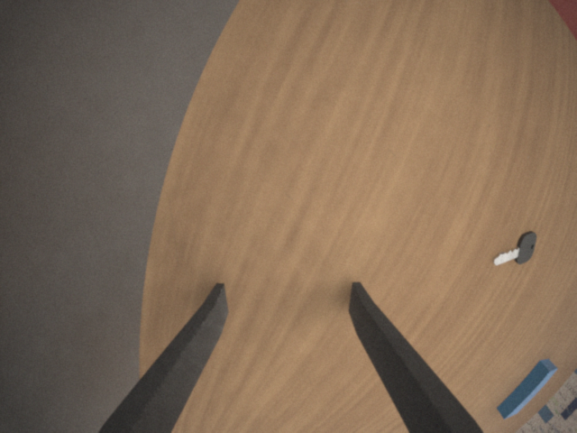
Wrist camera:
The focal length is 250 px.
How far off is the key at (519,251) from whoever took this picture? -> 11.9 centimeters
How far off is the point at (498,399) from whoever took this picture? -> 19.9 centimeters
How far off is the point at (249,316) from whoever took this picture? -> 12.6 centimeters
